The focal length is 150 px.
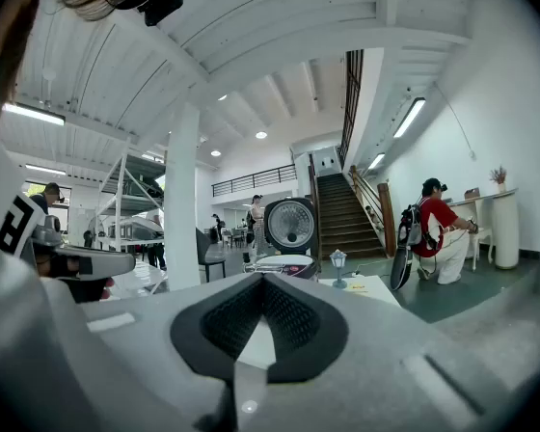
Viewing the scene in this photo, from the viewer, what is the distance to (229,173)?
7.33 m

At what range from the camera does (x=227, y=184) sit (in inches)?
292.19

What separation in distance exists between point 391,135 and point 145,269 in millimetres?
5310

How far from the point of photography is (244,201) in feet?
23.25

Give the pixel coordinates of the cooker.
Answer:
(285, 264)

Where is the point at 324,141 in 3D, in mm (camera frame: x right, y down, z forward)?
(2446, -3263, 5741)

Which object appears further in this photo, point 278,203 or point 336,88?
point 336,88

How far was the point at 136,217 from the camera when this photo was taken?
111.7cm

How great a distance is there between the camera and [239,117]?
17.086 ft

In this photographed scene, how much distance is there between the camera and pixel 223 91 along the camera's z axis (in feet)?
4.14

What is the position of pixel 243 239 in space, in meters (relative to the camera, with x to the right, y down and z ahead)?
(-0.996, 0.900, 5.444)

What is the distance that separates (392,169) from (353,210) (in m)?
1.65

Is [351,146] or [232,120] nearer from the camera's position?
[351,146]

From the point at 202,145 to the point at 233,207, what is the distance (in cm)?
352.5

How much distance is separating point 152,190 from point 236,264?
7.468 feet

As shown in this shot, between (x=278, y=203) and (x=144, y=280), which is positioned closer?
(x=278, y=203)

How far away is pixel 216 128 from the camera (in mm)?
5503

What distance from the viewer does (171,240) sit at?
4.047ft
